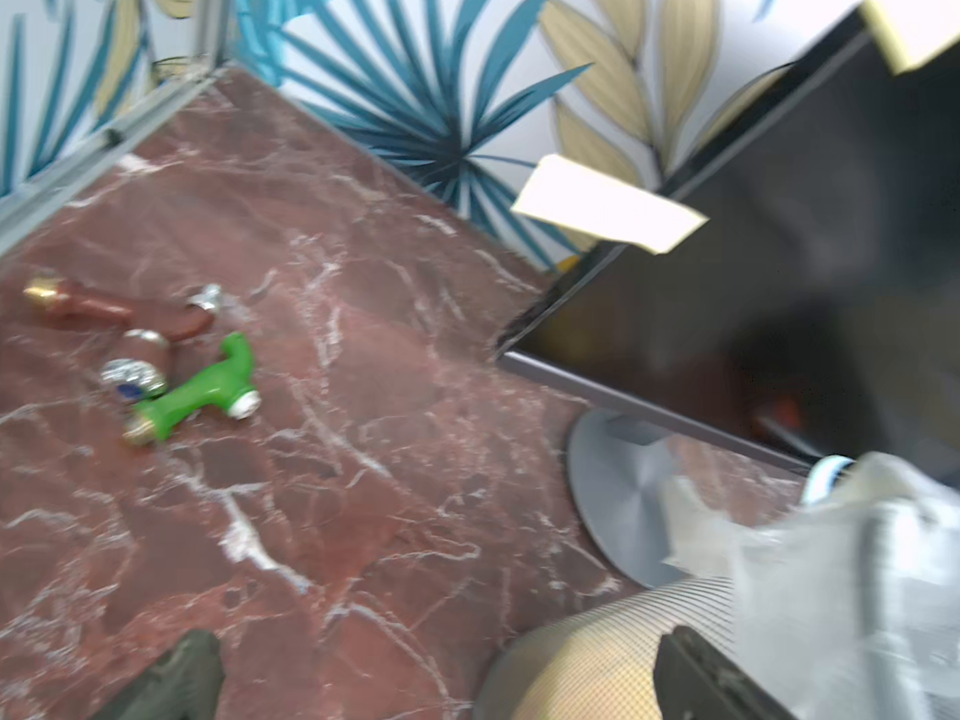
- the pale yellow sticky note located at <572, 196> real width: 2 cm.
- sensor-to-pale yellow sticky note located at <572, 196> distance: 15 cm.
